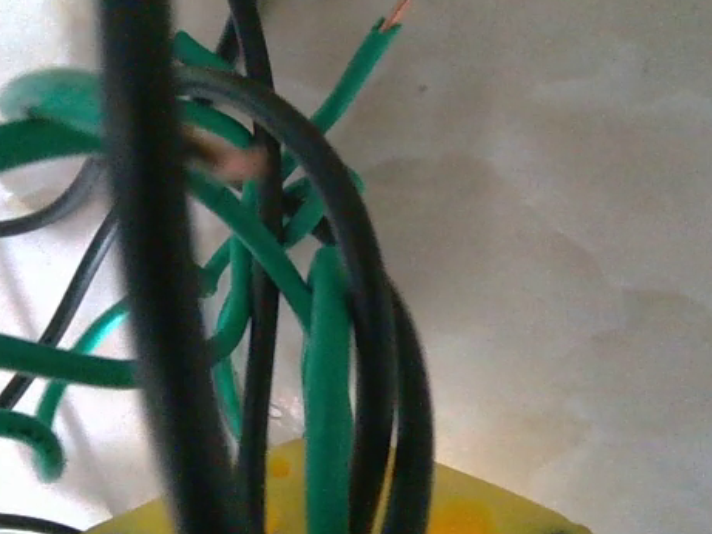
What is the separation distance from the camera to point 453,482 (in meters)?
0.08

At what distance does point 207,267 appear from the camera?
10.0 centimetres

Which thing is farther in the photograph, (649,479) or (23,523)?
(23,523)

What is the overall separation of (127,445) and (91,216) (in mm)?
44

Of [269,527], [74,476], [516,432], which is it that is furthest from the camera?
[74,476]

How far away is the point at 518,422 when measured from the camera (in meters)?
0.09

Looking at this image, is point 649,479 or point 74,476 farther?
point 74,476

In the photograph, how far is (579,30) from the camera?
78mm

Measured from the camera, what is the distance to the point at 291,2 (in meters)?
0.09

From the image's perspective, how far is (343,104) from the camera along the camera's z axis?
0.09 m

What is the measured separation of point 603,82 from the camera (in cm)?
7.9

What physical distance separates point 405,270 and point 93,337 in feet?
0.20

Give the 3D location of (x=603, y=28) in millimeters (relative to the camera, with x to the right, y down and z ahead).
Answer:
(31, -30, 77)

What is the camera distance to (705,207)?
7.8 cm

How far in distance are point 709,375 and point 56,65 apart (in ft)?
0.37

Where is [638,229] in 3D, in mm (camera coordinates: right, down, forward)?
(37, -5, 81)

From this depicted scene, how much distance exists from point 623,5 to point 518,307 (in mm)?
42

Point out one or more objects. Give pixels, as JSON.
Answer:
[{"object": "green cable", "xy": [331, 377]}]
